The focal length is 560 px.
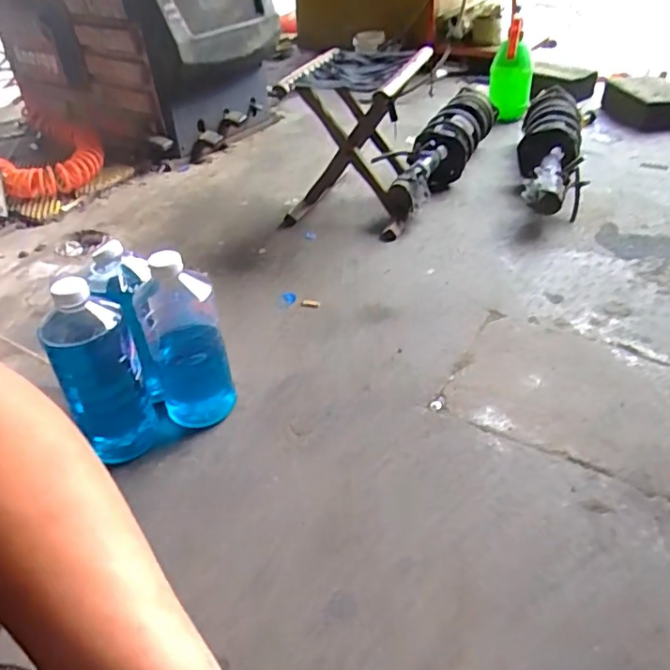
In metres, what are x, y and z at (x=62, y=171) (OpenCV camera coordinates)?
(-0.673, -0.404, 1.393)

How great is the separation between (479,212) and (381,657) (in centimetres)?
99.6

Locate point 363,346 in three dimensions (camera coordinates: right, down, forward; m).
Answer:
(0.049, 0.020, 0.956)

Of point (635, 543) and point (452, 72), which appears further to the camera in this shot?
point (452, 72)

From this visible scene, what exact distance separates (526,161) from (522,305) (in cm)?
49.1

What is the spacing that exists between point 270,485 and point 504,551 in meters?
0.287

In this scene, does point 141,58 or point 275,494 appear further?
point 141,58

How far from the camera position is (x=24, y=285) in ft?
3.683

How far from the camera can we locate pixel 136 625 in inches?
10.11

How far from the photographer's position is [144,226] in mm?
1285

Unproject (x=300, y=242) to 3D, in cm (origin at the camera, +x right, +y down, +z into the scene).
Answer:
(-7.3, -19.7, 120.4)

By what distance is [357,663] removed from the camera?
550 mm

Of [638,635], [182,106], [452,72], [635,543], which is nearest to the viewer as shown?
[638,635]

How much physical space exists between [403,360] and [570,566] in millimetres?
384

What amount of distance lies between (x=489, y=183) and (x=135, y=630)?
133.8cm

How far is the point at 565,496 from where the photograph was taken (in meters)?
0.686

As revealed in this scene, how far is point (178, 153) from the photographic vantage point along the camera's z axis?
1.482 metres

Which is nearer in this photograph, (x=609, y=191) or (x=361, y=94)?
(x=361, y=94)

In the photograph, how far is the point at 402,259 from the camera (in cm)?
110.3

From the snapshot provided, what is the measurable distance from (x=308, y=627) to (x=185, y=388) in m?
0.373

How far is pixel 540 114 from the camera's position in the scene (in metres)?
1.468

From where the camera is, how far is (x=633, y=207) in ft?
4.202

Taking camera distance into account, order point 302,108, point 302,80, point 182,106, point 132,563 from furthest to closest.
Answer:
point 302,108 → point 182,106 → point 302,80 → point 132,563
